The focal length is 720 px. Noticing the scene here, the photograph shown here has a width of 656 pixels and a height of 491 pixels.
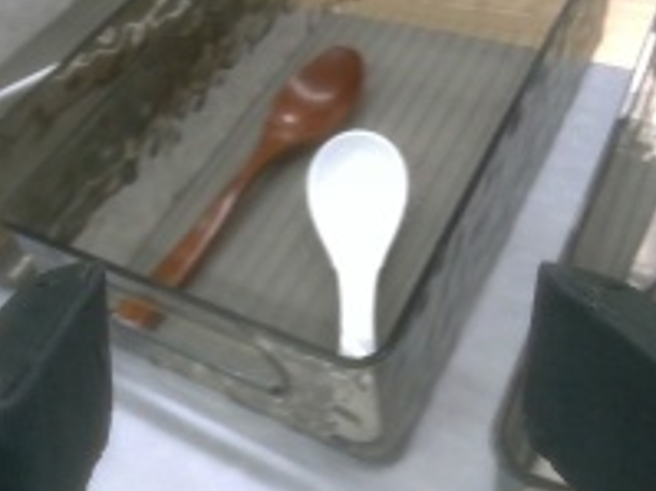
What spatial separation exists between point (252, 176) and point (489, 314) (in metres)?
0.123

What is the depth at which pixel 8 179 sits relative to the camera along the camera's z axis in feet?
0.962

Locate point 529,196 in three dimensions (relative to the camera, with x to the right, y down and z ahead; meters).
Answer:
(0.085, -0.021, 0.319)

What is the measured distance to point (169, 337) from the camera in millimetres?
256

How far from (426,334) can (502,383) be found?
55 mm

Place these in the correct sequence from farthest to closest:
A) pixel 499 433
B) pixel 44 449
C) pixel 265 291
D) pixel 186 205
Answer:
pixel 186 205 → pixel 265 291 → pixel 499 433 → pixel 44 449

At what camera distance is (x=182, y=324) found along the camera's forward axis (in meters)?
0.237

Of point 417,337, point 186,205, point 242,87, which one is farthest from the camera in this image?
point 242,87

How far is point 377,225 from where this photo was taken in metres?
0.301

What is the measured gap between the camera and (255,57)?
0.387 meters

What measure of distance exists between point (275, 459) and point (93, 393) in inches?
7.23

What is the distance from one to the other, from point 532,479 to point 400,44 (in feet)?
0.915

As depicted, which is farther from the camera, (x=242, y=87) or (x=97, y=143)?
(x=242, y=87)

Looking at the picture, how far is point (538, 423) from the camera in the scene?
0.099m

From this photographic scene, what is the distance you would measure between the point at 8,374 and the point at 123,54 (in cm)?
28.7

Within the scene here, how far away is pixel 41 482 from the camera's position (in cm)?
6.8

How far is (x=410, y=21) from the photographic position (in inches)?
16.07

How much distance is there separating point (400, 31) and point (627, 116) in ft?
0.580

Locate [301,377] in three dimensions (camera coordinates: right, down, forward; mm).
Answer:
(-8, 40, 217)

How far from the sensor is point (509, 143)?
0.254 m

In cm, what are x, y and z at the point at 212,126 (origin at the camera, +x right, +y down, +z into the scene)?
(-5.9, -6.0, 36.0)

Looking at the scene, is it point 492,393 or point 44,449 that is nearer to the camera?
point 44,449

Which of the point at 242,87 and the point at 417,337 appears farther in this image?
the point at 242,87
